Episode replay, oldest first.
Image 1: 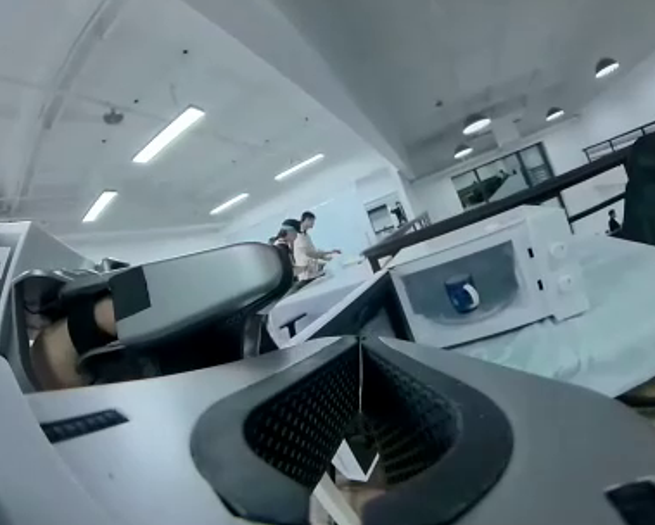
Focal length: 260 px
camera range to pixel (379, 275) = 0.58 m.
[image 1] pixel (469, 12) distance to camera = 2.01 m.
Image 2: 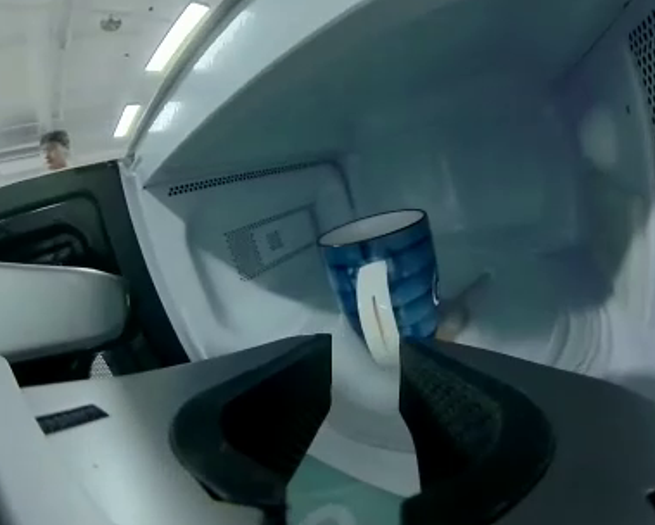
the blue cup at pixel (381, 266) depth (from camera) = 0.14 m.
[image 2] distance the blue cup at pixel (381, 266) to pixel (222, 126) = 0.11 m.
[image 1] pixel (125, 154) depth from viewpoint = 3.43 m.
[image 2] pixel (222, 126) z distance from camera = 0.11 m.
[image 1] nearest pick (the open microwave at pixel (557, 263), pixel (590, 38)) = The open microwave at pixel (557, 263).
